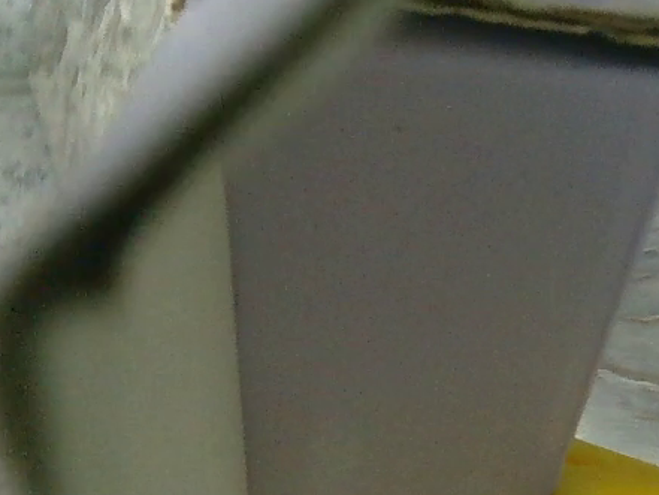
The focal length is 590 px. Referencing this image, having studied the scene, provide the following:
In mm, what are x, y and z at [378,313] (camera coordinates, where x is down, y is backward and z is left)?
(6, -57, -5)

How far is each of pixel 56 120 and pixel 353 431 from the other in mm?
705

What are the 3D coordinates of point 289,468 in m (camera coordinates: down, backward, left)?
(0.024, -0.065, 0.004)

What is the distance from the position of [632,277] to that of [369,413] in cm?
12.0

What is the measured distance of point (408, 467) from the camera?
0.067 m

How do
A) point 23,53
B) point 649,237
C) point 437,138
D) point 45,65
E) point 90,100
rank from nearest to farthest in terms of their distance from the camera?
point 437,138
point 649,237
point 90,100
point 45,65
point 23,53

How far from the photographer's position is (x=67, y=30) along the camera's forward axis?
560mm

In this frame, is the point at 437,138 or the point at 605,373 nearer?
the point at 437,138

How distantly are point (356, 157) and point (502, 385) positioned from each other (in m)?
0.031

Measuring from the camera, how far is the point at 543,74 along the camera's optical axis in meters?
0.047

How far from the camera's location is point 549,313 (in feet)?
0.193

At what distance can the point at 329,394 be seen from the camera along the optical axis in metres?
0.061

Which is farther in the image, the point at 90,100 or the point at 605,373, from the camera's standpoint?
the point at 90,100

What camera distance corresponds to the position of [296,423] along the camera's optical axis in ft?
0.203

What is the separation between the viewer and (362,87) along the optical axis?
4.7 cm

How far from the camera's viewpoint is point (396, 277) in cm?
5.5

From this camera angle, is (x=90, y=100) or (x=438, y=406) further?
(x=90, y=100)

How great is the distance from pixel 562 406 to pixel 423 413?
0.65 inches

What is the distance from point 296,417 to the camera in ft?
0.202

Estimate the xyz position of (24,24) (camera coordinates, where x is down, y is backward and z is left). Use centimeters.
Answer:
(-26.1, -70.5, 35.6)

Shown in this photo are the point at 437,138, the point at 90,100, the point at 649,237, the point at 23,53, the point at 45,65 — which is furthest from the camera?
the point at 23,53

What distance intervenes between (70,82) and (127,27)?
7.69 inches

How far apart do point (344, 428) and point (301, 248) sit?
0.073 ft
